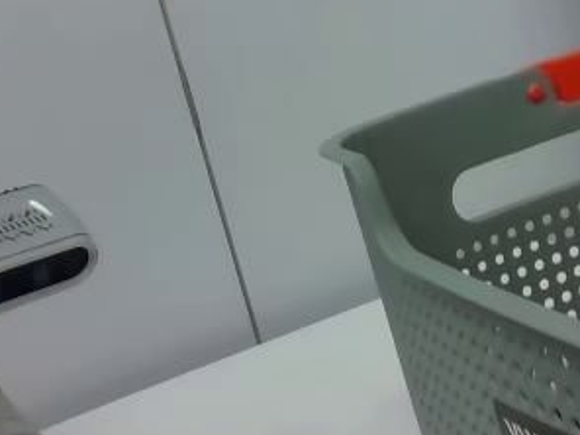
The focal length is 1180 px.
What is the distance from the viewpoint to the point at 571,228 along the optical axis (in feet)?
1.992

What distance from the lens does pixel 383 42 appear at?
92.4 centimetres

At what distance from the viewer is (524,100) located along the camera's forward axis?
59.2cm

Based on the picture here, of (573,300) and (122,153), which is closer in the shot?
(573,300)

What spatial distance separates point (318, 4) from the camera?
0.899 meters

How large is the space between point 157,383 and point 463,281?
20.90 inches

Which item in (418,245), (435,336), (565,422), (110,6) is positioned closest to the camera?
(565,422)

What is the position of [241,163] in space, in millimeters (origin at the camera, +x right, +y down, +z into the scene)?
(-37, -41, 905)

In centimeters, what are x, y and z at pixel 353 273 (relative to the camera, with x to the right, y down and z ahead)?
(5.1, 4.5, 95.4)

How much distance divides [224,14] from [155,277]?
0.671ft

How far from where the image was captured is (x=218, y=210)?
2.978ft

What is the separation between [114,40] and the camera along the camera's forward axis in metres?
0.851

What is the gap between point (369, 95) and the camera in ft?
3.049

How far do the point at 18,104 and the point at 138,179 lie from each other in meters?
0.104

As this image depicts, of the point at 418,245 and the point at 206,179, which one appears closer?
the point at 418,245

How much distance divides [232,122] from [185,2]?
0.319 ft

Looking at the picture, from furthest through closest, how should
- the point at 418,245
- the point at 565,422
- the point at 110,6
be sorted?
the point at 110,6, the point at 418,245, the point at 565,422

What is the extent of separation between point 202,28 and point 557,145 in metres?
0.324

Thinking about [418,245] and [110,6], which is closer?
[418,245]

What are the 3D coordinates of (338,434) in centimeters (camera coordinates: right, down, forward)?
(2.9, 12.9, 71.8)

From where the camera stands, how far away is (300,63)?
904 mm

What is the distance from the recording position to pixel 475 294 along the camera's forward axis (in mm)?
403
